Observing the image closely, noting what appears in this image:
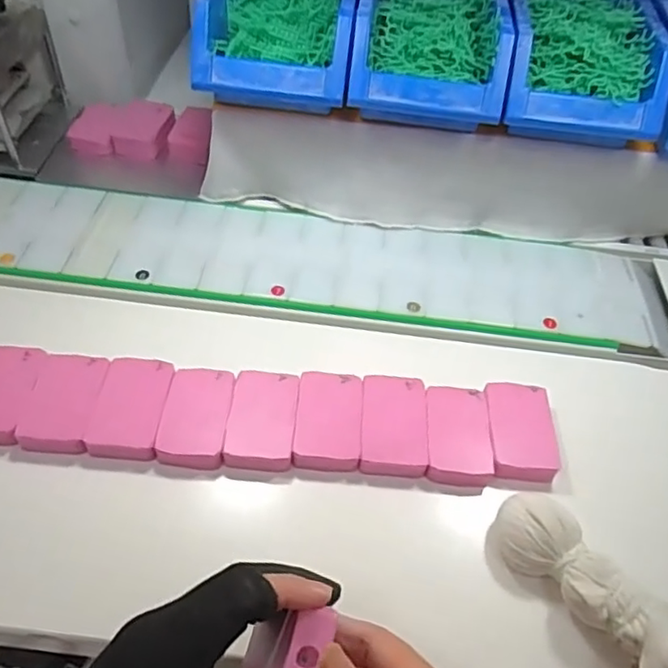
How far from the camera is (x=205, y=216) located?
1.858 feet

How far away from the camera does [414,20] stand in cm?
50.7

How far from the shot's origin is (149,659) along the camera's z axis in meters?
0.25

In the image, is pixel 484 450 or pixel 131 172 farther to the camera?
pixel 131 172

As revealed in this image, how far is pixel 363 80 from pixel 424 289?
17.7 centimetres

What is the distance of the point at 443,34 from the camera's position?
494mm

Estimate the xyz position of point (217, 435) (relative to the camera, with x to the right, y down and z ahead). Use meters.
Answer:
(-0.078, 0.069, 0.410)

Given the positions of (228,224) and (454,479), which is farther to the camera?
(228,224)

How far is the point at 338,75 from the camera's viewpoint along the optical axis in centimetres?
48.1

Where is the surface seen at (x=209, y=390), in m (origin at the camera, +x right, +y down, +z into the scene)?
(-0.089, 0.040, 0.434)

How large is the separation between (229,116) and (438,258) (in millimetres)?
224

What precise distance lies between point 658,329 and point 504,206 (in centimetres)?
17.4

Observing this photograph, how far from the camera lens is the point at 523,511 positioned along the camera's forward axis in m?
0.38

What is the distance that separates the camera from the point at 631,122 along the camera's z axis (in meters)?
0.48

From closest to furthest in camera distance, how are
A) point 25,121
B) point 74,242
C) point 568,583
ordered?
point 568,583, point 74,242, point 25,121

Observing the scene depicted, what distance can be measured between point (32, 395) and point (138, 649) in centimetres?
22.5

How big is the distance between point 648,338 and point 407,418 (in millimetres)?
237

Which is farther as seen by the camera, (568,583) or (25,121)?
(25,121)

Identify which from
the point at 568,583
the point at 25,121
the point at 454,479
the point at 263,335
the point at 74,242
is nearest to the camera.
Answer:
the point at 568,583

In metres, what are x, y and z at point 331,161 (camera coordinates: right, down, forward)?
(-0.003, -0.157, 0.553)

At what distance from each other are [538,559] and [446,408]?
11.9 centimetres

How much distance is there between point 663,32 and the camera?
0.49 metres

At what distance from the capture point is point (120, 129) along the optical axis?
24.90 inches
